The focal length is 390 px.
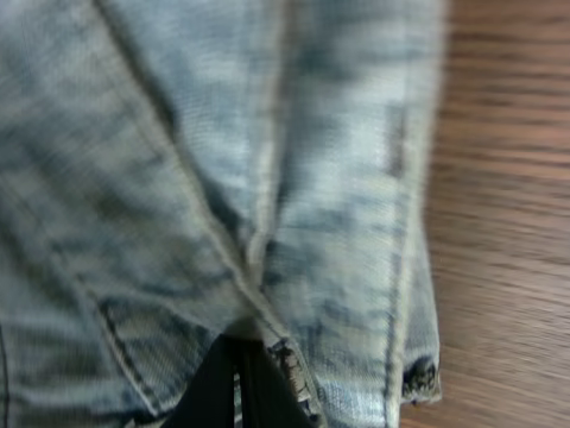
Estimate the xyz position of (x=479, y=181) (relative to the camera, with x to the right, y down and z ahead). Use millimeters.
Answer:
(42, -7, 87)

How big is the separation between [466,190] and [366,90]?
0.032 m

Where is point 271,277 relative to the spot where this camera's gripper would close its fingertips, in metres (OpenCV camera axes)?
(0.006, -0.018, 0.007)

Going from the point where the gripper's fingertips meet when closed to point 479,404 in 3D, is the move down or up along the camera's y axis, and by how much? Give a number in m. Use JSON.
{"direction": "down", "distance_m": 0.020}

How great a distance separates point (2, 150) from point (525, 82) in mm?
125

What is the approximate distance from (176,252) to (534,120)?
87mm

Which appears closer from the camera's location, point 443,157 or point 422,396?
point 443,157

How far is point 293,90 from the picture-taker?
81 millimetres

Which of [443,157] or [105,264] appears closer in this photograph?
[443,157]

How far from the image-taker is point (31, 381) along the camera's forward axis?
5.14 inches

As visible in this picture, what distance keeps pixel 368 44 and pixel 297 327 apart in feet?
0.236

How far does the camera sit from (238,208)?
0.094 meters

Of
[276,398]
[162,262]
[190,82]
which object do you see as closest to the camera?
[276,398]

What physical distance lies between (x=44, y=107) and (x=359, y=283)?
0.295 ft

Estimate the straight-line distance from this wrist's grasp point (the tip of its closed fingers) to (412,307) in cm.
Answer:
4.3

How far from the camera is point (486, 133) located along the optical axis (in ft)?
0.272

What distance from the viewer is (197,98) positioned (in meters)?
0.084

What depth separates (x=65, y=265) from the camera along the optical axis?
0.113 meters

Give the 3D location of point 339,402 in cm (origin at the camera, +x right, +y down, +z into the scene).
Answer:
(1.5, 5.4, 11.1)

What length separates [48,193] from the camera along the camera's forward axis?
4.06 inches

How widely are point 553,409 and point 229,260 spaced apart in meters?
0.096

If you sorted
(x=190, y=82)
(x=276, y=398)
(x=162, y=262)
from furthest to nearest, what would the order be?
(x=162, y=262), (x=190, y=82), (x=276, y=398)

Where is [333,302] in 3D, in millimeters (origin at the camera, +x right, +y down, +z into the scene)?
(12, 23, 100)

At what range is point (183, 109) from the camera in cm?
8.6

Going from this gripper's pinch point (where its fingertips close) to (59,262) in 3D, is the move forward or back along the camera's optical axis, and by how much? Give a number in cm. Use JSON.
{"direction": "forward", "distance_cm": 1.9}

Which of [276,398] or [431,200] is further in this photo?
[431,200]

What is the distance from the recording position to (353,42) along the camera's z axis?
0.248 ft
